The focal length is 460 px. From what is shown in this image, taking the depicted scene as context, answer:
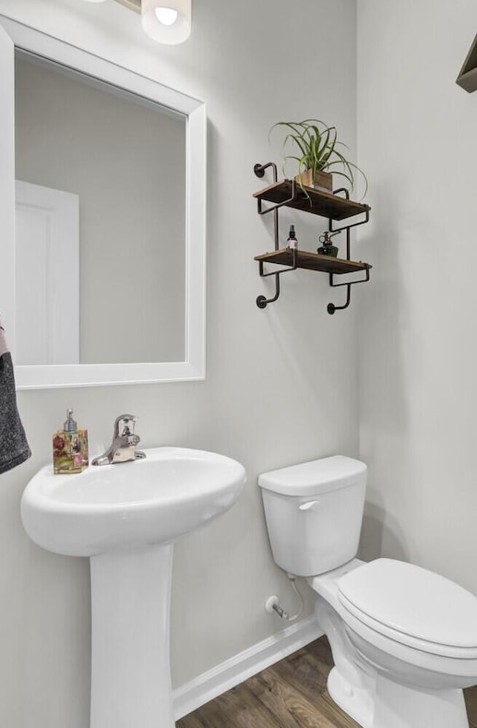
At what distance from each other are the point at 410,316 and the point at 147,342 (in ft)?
3.44

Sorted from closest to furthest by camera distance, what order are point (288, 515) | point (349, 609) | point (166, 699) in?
point (166, 699)
point (349, 609)
point (288, 515)

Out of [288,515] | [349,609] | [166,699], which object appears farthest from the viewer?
[288,515]

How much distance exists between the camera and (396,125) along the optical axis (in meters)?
1.85

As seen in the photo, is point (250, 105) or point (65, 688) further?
point (250, 105)

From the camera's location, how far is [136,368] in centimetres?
134

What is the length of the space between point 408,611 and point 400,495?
66 centimetres

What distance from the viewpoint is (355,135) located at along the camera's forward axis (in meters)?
2.01

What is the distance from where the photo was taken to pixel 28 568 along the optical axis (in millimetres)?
1152

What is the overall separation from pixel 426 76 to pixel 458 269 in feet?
2.46

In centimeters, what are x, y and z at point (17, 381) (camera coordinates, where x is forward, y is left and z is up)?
(114, 54, -4)

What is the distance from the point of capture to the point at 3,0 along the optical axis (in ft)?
3.70

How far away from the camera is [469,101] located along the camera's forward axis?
1.61 meters

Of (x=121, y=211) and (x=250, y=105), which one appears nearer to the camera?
(x=121, y=211)

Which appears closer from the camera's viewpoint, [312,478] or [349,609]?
[349,609]

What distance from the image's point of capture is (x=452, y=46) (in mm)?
1659

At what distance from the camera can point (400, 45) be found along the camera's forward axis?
183 cm

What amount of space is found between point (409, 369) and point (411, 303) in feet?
0.86

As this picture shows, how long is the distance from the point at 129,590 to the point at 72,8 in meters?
1.46

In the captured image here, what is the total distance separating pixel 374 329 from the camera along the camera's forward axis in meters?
1.94

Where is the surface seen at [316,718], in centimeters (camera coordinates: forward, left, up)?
(140, -25, -112)

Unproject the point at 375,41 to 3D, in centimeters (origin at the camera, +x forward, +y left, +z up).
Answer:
(193, -57, 133)

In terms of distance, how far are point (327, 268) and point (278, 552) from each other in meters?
1.07
